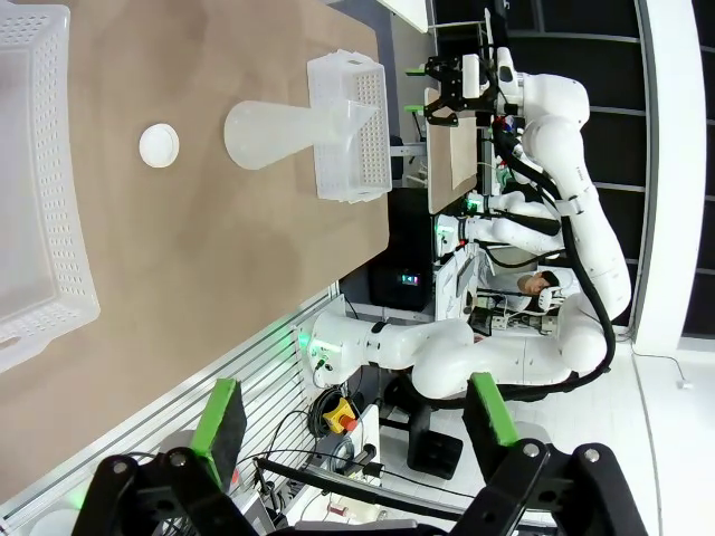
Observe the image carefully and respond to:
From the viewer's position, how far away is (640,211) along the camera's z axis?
12.935 ft

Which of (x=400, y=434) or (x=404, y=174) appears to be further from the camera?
(x=400, y=434)

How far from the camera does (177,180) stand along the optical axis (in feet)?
1.528

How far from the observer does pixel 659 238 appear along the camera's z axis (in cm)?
365.6

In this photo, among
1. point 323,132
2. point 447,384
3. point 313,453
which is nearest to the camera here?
point 323,132

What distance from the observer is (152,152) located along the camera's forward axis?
16.57 inches

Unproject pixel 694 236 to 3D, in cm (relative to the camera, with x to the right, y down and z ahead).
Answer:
(385.3, -44.9, 344.3)

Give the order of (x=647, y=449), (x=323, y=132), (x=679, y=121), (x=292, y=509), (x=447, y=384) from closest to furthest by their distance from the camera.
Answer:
(x=323, y=132)
(x=447, y=384)
(x=292, y=509)
(x=647, y=449)
(x=679, y=121)

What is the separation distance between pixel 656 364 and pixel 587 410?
1339 millimetres

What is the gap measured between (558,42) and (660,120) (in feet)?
4.868

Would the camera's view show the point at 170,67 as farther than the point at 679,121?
No

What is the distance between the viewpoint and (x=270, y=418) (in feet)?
2.973

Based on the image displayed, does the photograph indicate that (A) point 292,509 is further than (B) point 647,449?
No

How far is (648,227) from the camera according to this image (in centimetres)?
385.0

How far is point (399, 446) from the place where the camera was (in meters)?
3.197

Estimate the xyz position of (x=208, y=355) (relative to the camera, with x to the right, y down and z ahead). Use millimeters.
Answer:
(-209, 113, 541)

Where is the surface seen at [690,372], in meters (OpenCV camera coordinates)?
(3.786, 1.095, 3.355)

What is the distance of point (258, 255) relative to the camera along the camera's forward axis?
62.6cm

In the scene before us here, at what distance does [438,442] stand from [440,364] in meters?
2.371

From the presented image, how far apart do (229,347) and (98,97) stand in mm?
390

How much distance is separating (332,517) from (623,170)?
472.4cm

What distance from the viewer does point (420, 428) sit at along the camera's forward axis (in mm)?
2951

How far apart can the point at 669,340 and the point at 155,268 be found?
5358 millimetres
